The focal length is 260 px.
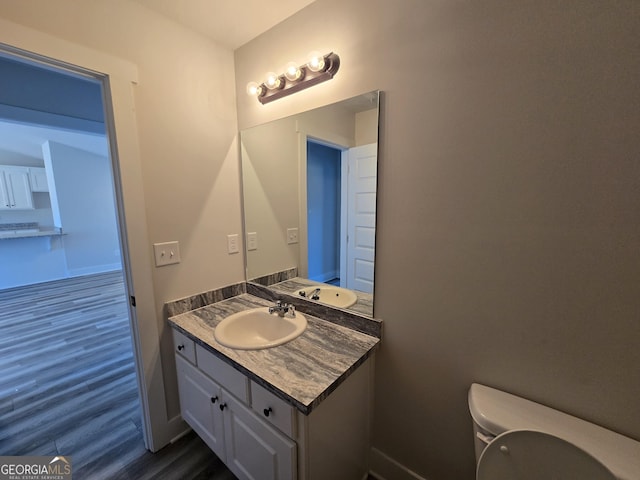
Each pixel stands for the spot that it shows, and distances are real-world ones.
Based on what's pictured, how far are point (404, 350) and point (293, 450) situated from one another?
598 mm

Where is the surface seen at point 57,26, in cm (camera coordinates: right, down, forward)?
(-108, -88, 105)

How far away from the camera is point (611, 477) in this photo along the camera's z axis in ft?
2.06

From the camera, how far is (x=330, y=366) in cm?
101

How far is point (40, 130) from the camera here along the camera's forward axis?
4082mm

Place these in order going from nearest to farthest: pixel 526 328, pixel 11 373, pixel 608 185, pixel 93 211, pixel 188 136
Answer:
1. pixel 608 185
2. pixel 526 328
3. pixel 188 136
4. pixel 11 373
5. pixel 93 211

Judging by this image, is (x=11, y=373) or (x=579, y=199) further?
(x=11, y=373)

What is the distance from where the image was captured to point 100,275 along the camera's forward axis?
5.33m

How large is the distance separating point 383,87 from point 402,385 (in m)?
1.34

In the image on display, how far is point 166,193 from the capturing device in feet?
4.63

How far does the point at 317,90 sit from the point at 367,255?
880 mm

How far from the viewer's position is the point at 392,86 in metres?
1.07

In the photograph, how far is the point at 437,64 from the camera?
0.96 meters

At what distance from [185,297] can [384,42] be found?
1.66 m

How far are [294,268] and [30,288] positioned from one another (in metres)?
5.69

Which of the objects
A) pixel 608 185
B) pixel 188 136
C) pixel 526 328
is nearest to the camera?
pixel 608 185

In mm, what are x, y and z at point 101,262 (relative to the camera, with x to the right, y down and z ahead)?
(-4794, 494, 5617)

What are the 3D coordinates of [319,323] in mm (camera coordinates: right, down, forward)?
(-3, 446, 1368)

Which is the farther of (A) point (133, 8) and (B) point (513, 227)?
(A) point (133, 8)

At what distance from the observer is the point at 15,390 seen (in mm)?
1967

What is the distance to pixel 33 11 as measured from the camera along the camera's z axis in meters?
1.00

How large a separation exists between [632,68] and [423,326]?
3.27 ft

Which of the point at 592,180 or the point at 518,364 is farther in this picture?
the point at 518,364
